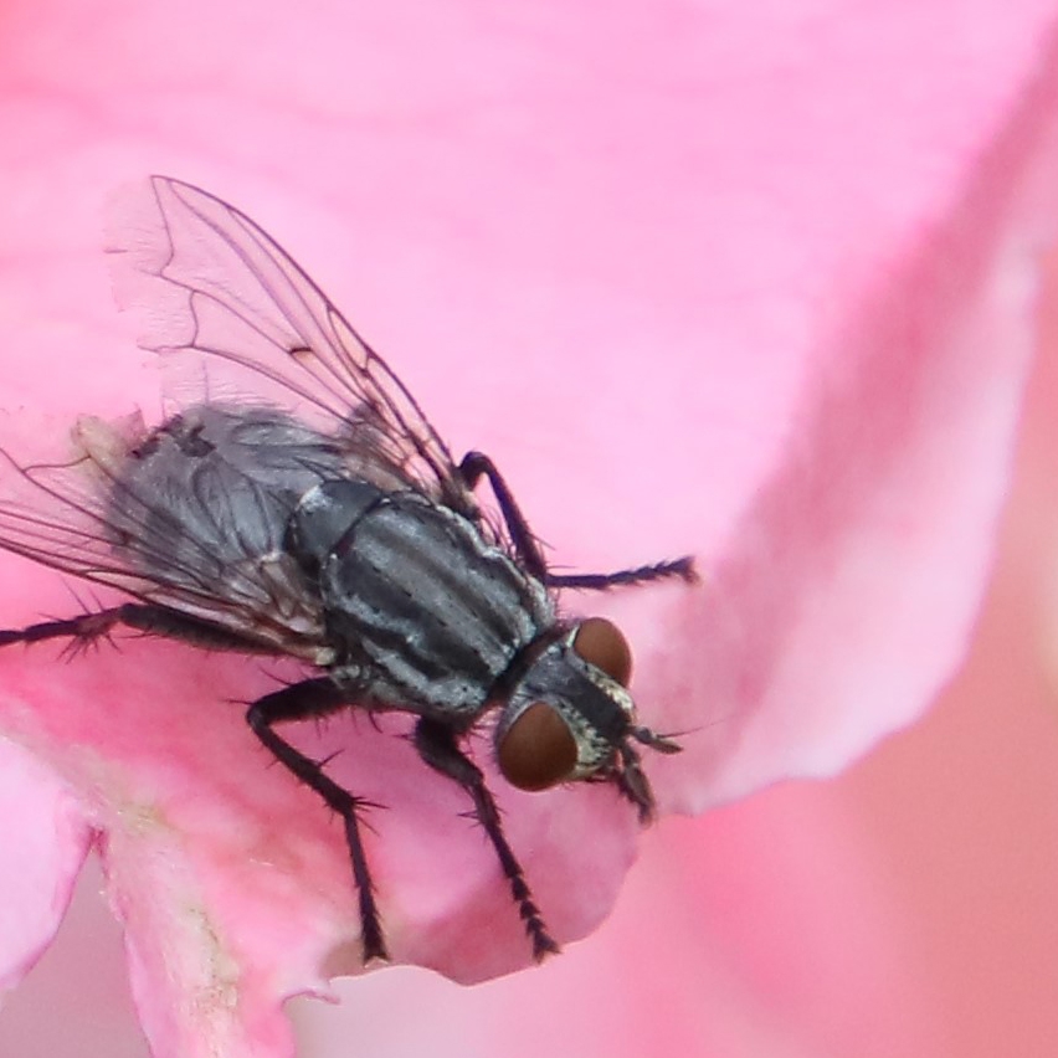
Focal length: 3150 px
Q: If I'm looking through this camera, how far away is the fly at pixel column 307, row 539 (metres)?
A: Roughly 0.051 m from the viewpoint.
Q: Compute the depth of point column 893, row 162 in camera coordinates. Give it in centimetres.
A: Point column 893, row 162 sits about 4.5 cm away.
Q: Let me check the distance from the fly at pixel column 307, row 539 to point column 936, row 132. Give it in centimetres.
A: It comes to 1.2 cm.
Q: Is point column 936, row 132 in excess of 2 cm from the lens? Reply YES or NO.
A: YES
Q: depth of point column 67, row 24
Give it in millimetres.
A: 47 mm.
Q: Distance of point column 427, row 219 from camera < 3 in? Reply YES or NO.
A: YES
